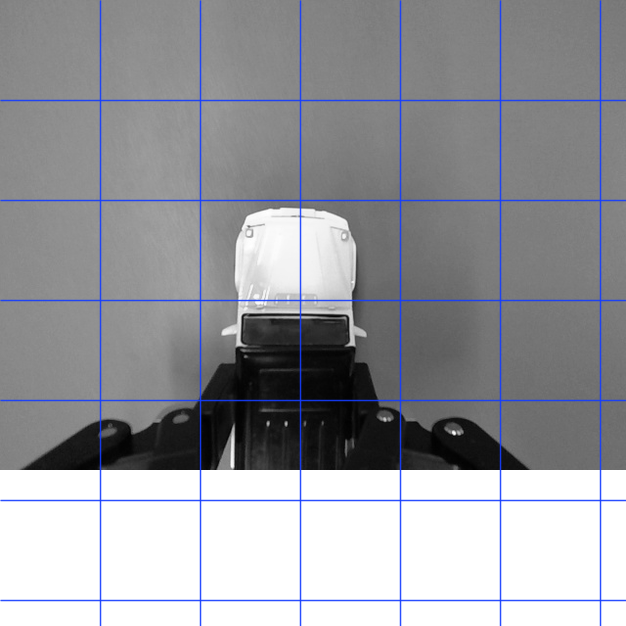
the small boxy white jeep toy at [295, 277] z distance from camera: 0.148m.
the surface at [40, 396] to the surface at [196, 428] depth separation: 0.061m.
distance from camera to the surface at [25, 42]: 0.172m.
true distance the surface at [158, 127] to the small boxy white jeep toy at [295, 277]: 0.098m.
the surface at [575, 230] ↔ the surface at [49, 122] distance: 0.261m.
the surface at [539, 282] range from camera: 0.191m.
